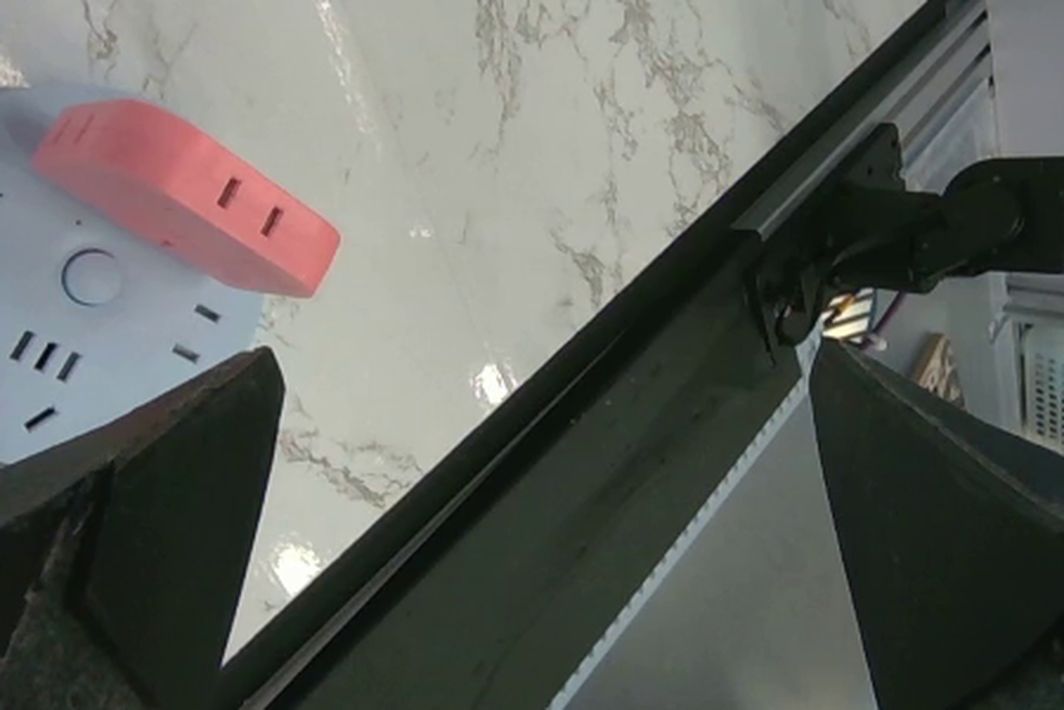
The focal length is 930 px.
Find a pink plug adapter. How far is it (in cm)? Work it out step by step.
Location: (126, 157)
Edges: (59, 117), (323, 275)
Span in the image = √((323 − 59)² + (275 − 117)²) = 308 px
Actual span ≈ 7.0 cm
Depth = focal length × actual span / span in the image = 930 × 7.0 / 308 = 21.1 cm
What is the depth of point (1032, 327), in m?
0.920
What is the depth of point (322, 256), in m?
0.229
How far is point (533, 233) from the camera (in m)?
0.404
